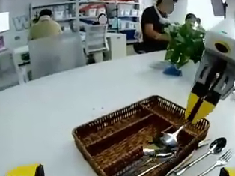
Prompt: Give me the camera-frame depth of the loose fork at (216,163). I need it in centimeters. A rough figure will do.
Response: 33 centimeters

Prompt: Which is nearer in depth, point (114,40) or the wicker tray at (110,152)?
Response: the wicker tray at (110,152)

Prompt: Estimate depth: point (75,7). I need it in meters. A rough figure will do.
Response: 4.10 meters

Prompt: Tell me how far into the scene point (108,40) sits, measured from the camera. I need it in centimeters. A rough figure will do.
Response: 303 centimeters

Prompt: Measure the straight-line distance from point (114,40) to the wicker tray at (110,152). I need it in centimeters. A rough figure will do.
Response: 281 centimeters

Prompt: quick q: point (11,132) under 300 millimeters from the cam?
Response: no

